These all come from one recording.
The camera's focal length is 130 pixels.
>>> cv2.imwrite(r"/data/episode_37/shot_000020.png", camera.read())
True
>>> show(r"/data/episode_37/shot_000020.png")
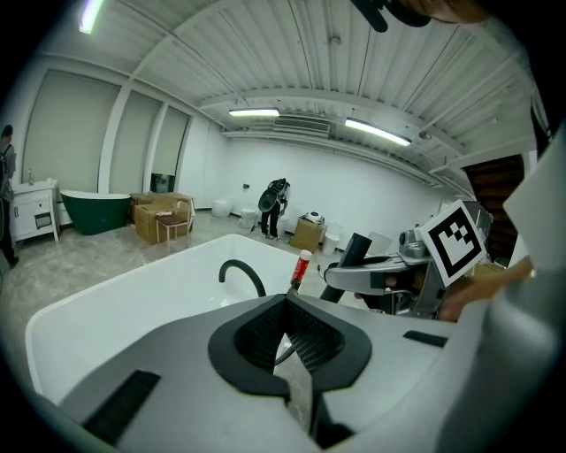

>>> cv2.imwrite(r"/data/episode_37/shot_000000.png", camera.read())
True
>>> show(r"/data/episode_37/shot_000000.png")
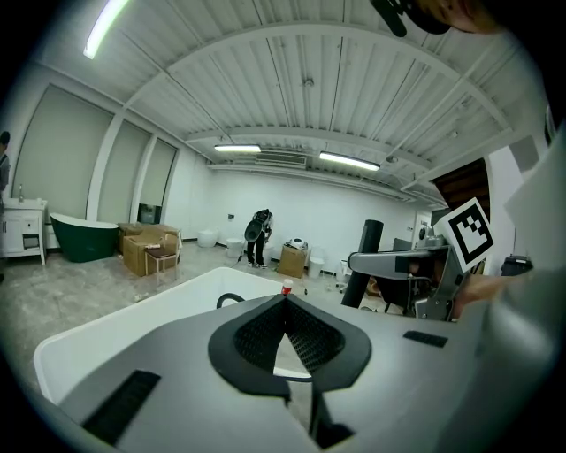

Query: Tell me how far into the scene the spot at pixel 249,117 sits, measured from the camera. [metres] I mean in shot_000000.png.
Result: 2.07 m
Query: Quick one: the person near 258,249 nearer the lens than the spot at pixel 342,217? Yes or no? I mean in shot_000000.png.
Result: Yes
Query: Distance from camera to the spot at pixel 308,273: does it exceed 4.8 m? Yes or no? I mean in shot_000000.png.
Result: No
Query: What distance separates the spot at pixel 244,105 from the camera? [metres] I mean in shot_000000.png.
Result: 1.75 m
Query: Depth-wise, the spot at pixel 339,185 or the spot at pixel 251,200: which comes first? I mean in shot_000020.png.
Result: The spot at pixel 339,185
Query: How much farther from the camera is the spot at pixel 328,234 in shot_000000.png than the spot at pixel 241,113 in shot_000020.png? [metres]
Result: 1.28 m
